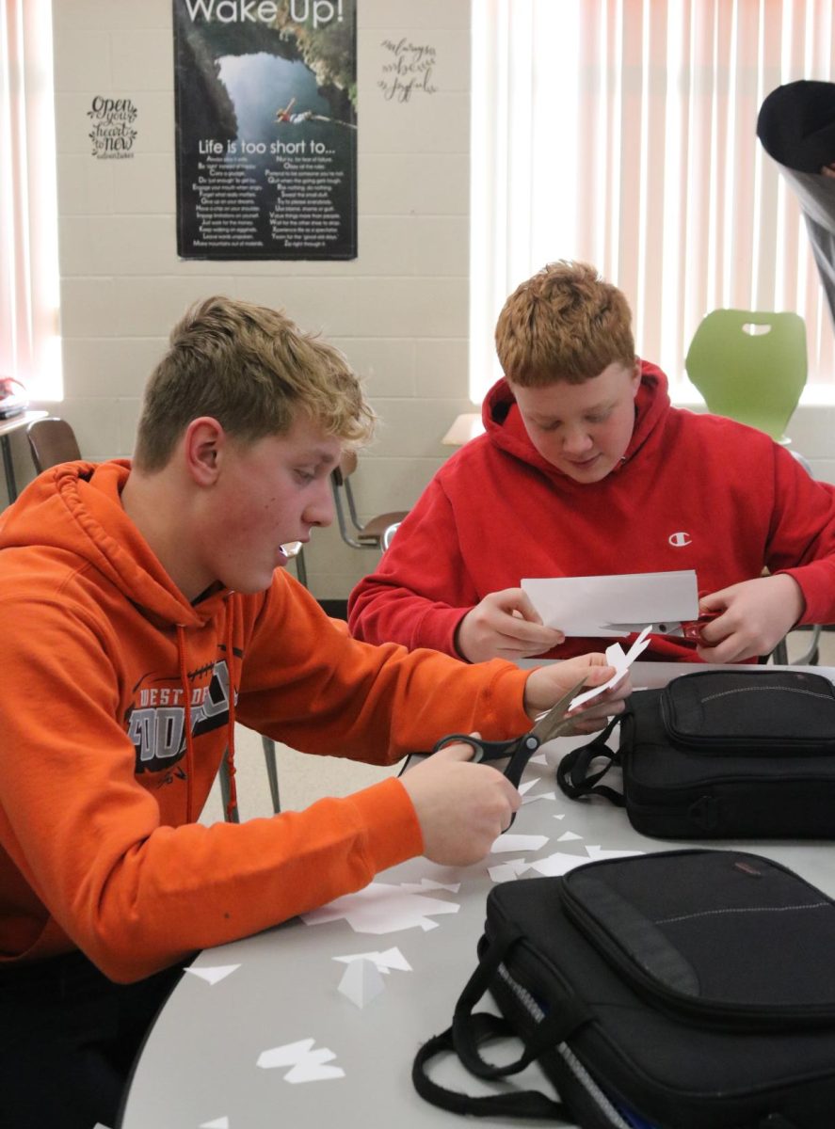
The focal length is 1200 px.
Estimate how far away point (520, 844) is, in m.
1.092
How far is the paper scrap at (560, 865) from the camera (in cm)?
104.8
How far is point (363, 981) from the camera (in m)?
0.826
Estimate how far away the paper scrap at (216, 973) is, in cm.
85.4
